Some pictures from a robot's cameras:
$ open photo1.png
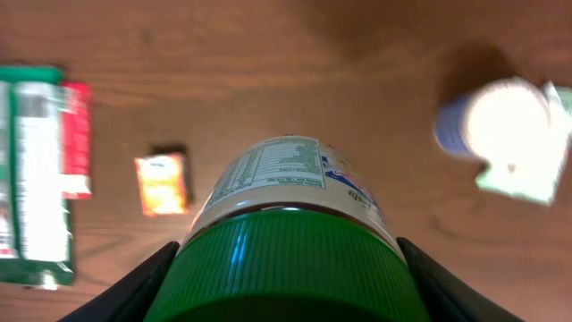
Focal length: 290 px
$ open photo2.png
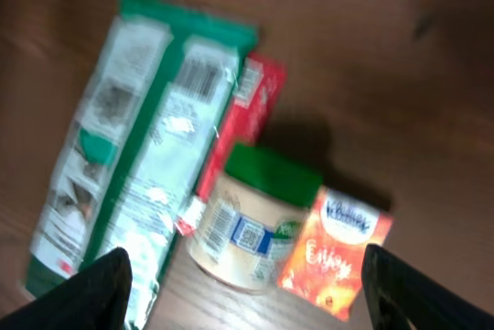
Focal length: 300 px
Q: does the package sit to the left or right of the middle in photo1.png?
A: Left.
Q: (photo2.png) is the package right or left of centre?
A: Right.
